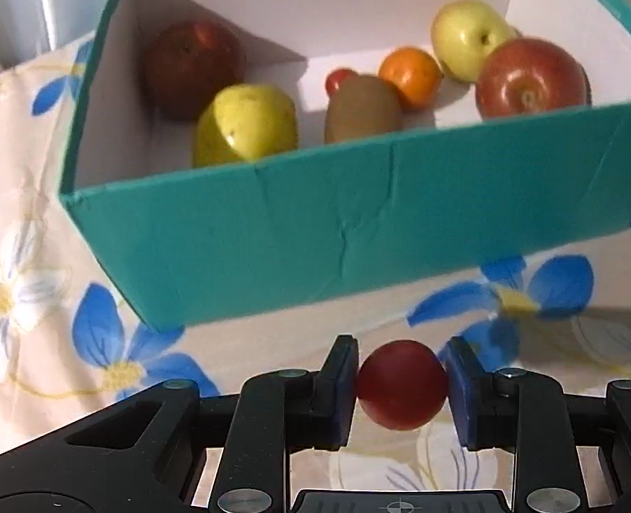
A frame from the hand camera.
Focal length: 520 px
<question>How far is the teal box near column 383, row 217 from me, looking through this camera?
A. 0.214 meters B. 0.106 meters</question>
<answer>A. 0.214 meters</answer>
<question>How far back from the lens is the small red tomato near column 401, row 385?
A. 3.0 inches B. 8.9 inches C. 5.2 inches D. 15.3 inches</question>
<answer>C. 5.2 inches</answer>
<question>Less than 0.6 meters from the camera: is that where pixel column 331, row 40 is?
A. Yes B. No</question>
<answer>A. Yes</answer>
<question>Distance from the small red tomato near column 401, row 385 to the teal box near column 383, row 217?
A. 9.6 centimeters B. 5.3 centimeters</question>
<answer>A. 9.6 centimeters</answer>
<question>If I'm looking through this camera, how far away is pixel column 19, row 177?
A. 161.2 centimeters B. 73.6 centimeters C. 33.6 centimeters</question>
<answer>C. 33.6 centimeters</answer>
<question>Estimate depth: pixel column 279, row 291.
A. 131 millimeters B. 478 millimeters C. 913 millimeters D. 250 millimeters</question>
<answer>D. 250 millimeters</answer>
